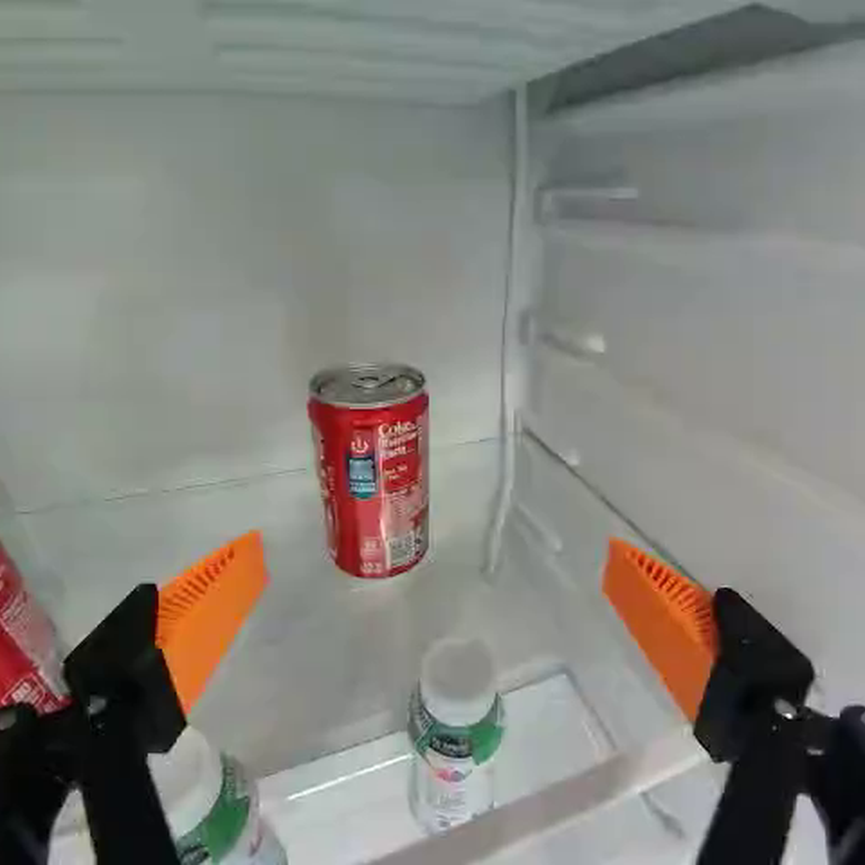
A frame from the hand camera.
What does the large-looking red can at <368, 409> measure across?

0.051 m

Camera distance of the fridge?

Roughly 0.212 m from the viewpoint.

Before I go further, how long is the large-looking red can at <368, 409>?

I'd say 0.108 m.

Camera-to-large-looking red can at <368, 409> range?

It's 0.182 m away.

